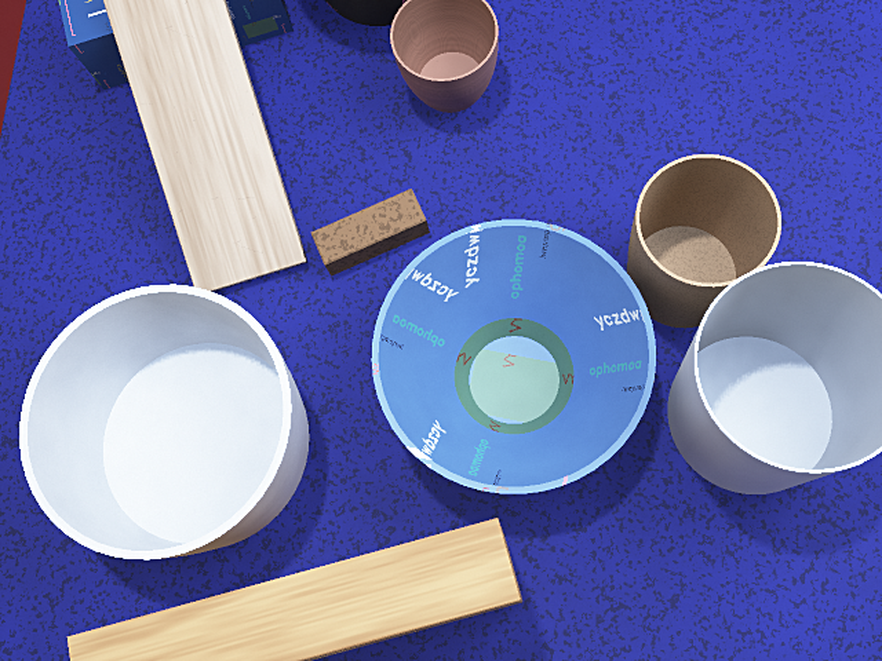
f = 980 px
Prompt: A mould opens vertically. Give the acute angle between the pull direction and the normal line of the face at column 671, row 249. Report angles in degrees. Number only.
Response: 0

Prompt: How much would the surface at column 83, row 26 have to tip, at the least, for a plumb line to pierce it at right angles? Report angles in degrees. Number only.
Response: 0

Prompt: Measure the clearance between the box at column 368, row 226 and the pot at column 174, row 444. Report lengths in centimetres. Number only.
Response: 5.2

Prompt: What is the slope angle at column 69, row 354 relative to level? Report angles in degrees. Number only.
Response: 85

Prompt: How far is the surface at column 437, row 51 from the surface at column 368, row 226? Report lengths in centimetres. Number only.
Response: 11.7

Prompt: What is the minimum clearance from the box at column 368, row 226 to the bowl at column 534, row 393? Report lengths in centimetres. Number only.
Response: 4.7

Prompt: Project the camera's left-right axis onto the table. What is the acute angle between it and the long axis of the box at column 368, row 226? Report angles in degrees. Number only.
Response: 24

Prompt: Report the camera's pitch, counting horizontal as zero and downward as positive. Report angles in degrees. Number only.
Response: 73

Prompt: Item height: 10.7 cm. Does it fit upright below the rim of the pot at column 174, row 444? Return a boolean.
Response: False

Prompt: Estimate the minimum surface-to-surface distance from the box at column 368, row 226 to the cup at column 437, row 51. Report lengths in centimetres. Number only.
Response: 4.9

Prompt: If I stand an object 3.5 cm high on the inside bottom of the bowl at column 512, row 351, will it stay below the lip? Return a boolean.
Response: True

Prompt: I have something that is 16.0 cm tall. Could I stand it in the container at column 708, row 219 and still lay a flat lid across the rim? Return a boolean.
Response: False

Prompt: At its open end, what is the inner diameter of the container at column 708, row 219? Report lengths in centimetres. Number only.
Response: 6.0

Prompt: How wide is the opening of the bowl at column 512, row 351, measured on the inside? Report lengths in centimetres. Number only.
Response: 12.3

